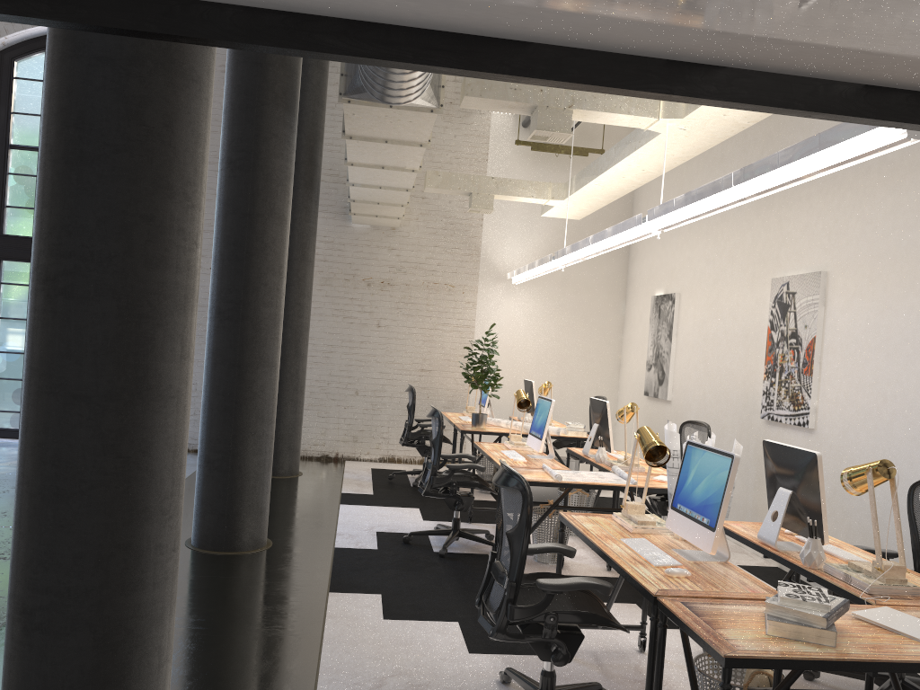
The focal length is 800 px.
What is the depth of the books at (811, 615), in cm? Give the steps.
Edges: (765, 610), (848, 610)
True size ≈ 27.2 cm
Size in pixels = 848 - 765 = 83 px
Depth = focal length · true size / size in pixels = 800 · 27.2 / 83 = 262.2 cm
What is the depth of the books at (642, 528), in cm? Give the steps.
Edges: (612, 514), (672, 532)
True size ≈ 31.4 cm
Size in pixels = √((672 - 612)² + (532 - 514)²) = 63 px
Depth = focal length · true size / size in pixels = 800 · 31.4 / 63 = 398.7 cm
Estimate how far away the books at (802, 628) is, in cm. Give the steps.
Edges: (765, 616), (836, 643)
True size ≈ 24.7 cm
Size in pixels = √((836 - 765)² + (643 - 616)²) = 76 px
Depth = focal length · true size / size in pixels = 800 · 24.7 / 76 = 260.0 cm
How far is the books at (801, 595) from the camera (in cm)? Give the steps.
Edges: (777, 590), (830, 601)
True size ≈ 17.6 cm
Size in pixels = √((830 - 777)² + (601 - 590)²) = 54 px
Depth = focal length · true size / size in pixels = 800 · 17.6 / 54 = 260.7 cm
